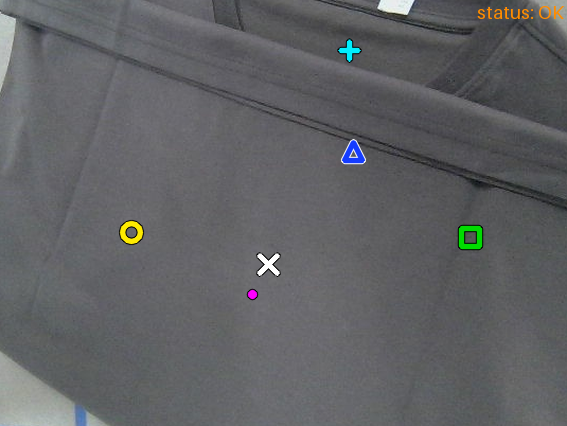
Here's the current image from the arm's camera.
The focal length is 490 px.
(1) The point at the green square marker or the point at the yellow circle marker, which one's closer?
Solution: the point at the green square marker
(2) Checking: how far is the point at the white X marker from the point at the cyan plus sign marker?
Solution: ~14.5 cm
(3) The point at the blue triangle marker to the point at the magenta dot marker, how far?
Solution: ~11.3 cm
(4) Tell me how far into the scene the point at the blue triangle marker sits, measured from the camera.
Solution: ~30.5 cm
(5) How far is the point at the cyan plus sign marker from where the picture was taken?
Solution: ~30.5 cm
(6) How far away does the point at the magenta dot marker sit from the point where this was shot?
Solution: ~32.2 cm
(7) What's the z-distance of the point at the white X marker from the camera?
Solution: ~31.9 cm
